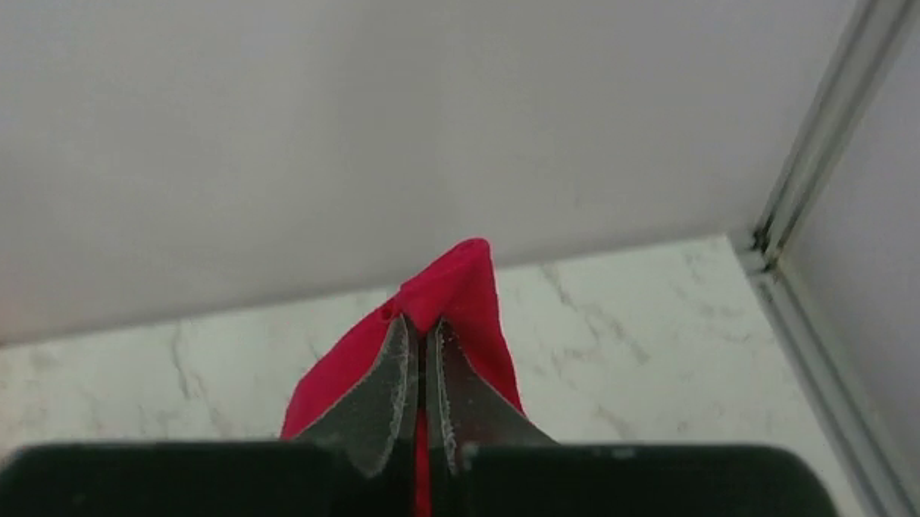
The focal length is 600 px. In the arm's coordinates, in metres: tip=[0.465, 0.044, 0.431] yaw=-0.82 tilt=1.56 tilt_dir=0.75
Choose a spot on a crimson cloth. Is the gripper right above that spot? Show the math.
Crimson cloth: pixel (453, 288)
Where the gripper would land: (424, 335)
Gap right in the image ≈ 0.009 m
Gap up in the image ≈ 0.004 m
Image right, in the arm's axes = (cos(yaw), sin(yaw)) = (cos(-0.82), sin(-0.82)) = (0.682, -0.731)
Image up, in the arm's axes = (-sin(yaw), cos(yaw)) = (0.731, 0.682)
Move = gap right × image right + gap up × image up = 0.009 × (0.682, -0.731) + 0.004 × (0.731, 0.682) = (0.009, -0.004) m
Target = tip + move = (0.465, 0.044) + (0.009, -0.004) = (0.474, 0.040) m
Length of the move = √(0.009² + (-0.004)²) = 0.010 m
Lined up (within 0.02 m)? 0.010 < 0.02, so yes
